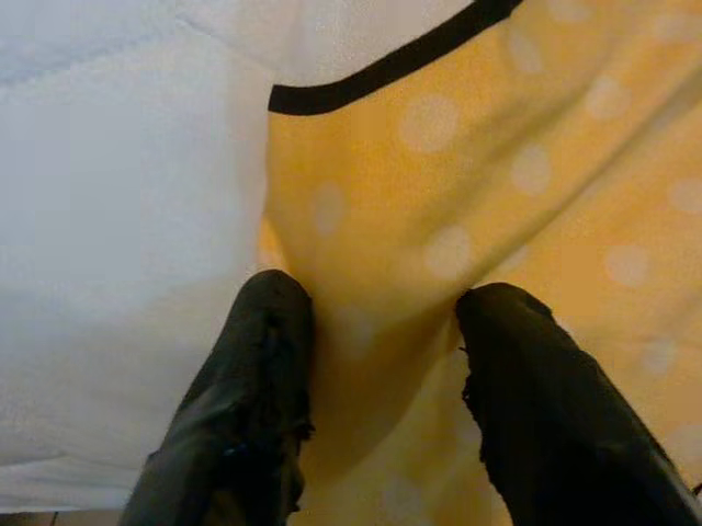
> What's the as-the-crow-flies distance from the point at (211, 156) to the point at (561, 22)?
[A] 0.015 m
[B] 0.080 m
[C] 0.027 m
[D] 0.046 m
B
> I'd like to know the distance between the point at (562, 111) and the point at (612, 203).
[A] 0.026 m
[B] 0.016 m
A
> What's the camera's distance to the point at (616, 164)?
[A] 0.095 m
[B] 0.155 m
A
> What's the z-distance of the point at (463, 27) from the camera?
[A] 0.080 m
[B] 0.048 m
[C] 0.132 m
[D] 0.218 m
A
> Estimate depth: the point at (297, 127).
[A] 0.197 m
[B] 0.094 m
B
> Is the point at (561, 22) more distant from the camera than 0.06 m?
[A] No
[B] Yes
B
